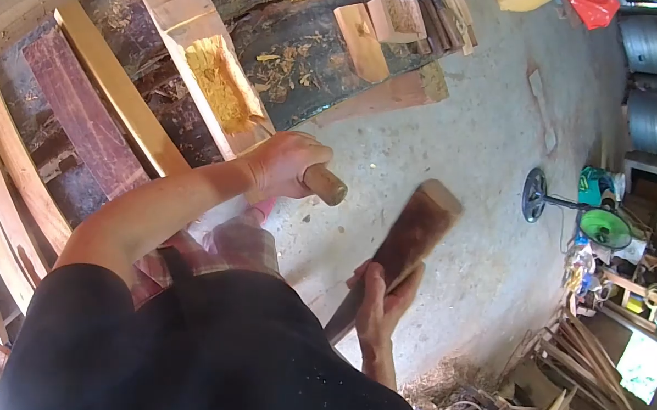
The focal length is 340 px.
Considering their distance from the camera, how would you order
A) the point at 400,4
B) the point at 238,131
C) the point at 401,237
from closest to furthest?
the point at 401,237 → the point at 238,131 → the point at 400,4

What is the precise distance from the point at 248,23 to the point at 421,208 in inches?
16.67

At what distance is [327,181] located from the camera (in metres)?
0.405

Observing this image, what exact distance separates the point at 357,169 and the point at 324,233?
30.6cm

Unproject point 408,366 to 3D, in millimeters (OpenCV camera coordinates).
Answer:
(526, 982, 1902)

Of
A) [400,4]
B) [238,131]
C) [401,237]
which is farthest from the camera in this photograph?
[400,4]

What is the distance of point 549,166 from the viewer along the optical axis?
7.472 feet

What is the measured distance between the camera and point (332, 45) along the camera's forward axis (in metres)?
0.578

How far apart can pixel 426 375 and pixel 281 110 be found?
6.827ft

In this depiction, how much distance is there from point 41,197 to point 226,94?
341mm

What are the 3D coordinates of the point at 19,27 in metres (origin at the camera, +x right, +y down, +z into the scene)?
(-0.737, -0.494, 0.490)

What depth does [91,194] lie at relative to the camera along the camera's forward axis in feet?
1.422

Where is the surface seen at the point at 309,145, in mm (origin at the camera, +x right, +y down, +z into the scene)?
(-22, -73, 409)

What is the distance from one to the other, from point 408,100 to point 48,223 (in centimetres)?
81.8

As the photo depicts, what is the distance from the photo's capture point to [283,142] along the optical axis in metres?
0.418

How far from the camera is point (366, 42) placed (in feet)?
1.916

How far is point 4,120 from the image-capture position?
12.98 inches

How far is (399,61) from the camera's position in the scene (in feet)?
2.117

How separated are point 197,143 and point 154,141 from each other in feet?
0.240

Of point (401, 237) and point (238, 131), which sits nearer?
point (401, 237)

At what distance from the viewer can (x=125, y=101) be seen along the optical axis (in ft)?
1.384
